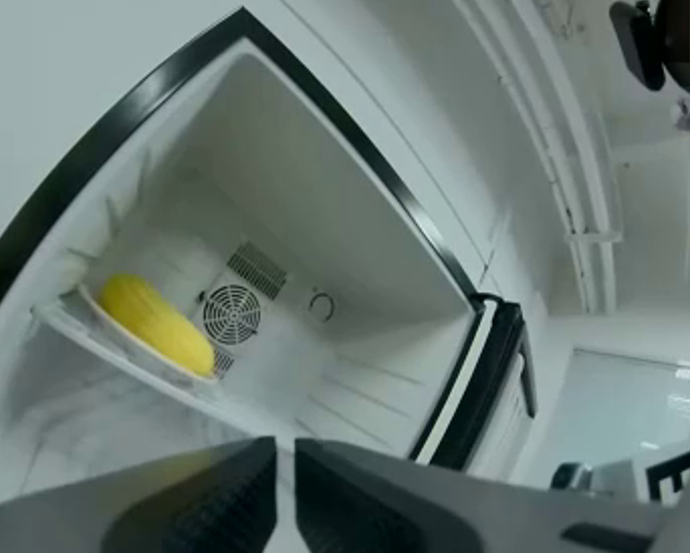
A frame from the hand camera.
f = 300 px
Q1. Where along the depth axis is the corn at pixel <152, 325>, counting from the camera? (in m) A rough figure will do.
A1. 0.22 m

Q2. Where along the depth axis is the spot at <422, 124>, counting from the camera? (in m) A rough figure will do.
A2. 1.41 m

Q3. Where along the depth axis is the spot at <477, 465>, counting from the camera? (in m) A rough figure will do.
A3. 0.31 m

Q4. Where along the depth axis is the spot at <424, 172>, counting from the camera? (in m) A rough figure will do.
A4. 1.40 m

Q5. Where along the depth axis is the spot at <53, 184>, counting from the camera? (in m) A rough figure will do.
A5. 0.12 m

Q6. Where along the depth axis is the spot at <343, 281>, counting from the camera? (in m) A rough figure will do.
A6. 0.45 m

